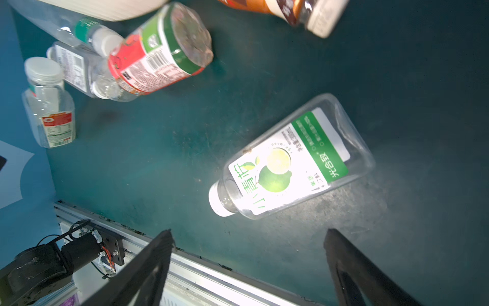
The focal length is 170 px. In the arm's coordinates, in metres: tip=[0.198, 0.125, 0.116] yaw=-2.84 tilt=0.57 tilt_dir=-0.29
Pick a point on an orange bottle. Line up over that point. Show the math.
Orange bottle: at (314, 13)
Spot straight below the gripper: (278, 190)
Gap right in the picture: about 0.022 m
Gap up in the picture: about 0.131 m
Picture right, in the arm's axes = (cos(yaw), sin(yaw)) = (cos(-2.84), sin(-2.84)) = (-0.955, -0.297)
Picture up, in the arm's axes = (-sin(yaw), cos(yaw)) = (0.297, -0.955)
Move = gap right * picture right + gap up * picture up = 0.022 * (-0.955, -0.297) + 0.131 * (0.297, -0.955) = (0.018, -0.132) m
Goal = tip + move = (0.198, 0.125) + (0.018, -0.132) = (0.216, -0.007) m
Length of the move = sqrt(0.018^2 + (-0.132)^2) = 0.133 m
Lined up before moving (within 0.02 m)? 0.133 >= 0.02, so no
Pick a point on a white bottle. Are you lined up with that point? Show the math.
White bottle: at (48, 101)
Spot straight below the gripper: (278, 190)
Gap right in the picture: about -0.421 m
Gap up in the picture: about 0.082 m
Picture right, in the arm's axes = (cos(yaw), sin(yaw)) = (cos(-2.84), sin(-2.84)) = (-0.955, -0.297)
Picture up, in the arm's axes = (-sin(yaw), cos(yaw)) = (0.297, -0.955)
Move = gap right * picture right + gap up * picture up = -0.421 * (-0.955, -0.297) + 0.082 * (0.297, -0.955) = (0.426, 0.047) m
Goal = tip + move = (0.198, 0.125) + (0.426, 0.047) = (0.624, 0.172) m
Length of the move = sqrt(0.426^2 + 0.047^2) = 0.429 m
Lined up (within 0.02 m)? 0.429 >= 0.02, so no
